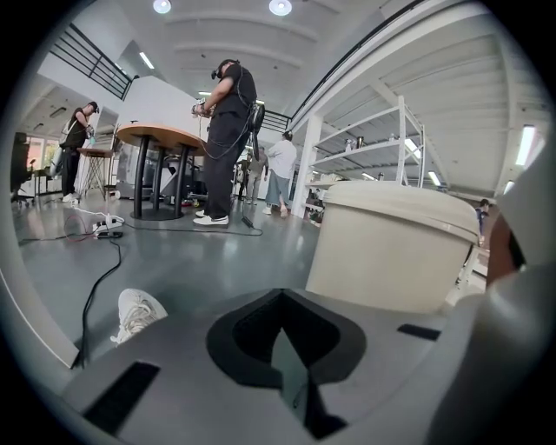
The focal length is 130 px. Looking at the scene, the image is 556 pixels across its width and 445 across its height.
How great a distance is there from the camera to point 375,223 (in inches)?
6.21

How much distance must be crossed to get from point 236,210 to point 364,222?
2.090 meters

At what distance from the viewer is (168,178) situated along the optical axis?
1457mm

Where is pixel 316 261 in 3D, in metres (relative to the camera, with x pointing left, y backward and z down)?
(-0.083, -0.277, 0.082)

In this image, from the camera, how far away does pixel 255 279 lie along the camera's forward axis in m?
0.553

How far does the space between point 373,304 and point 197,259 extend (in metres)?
0.704

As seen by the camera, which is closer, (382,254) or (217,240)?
(382,254)

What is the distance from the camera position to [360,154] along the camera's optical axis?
1.423 m

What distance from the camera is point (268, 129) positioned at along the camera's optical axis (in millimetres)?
4361

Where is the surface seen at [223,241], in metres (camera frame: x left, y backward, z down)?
(0.387, -0.873, 0.121)

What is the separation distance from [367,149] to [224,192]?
1614 mm

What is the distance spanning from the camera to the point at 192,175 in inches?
62.18

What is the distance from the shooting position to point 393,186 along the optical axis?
0.141 meters

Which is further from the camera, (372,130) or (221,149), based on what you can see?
(372,130)

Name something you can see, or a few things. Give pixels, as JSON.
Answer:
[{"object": "round table", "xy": [161, 140]}]

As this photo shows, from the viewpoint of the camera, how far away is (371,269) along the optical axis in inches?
6.26

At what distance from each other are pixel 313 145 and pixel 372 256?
290.6cm

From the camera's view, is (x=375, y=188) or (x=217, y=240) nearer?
(x=375, y=188)
